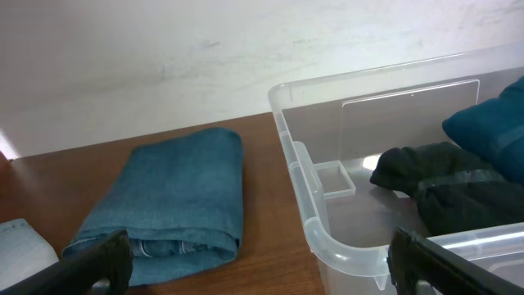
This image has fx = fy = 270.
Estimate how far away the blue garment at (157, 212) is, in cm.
30.3
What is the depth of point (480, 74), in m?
0.357
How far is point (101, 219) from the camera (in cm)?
29.8
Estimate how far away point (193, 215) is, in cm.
29.4
